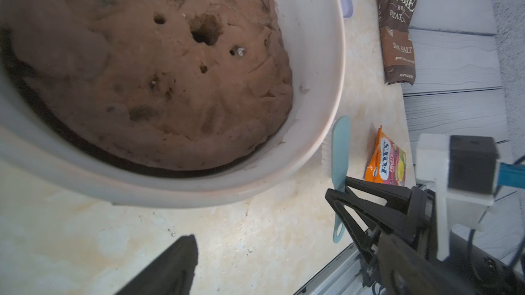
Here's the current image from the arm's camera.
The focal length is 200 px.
Which way is the teal brush from the fingertips, left or right, and how far?
Right 5.7cm
Along the gripper's axis, how far is the teal brush ahead of the jaws?
About 10.4cm
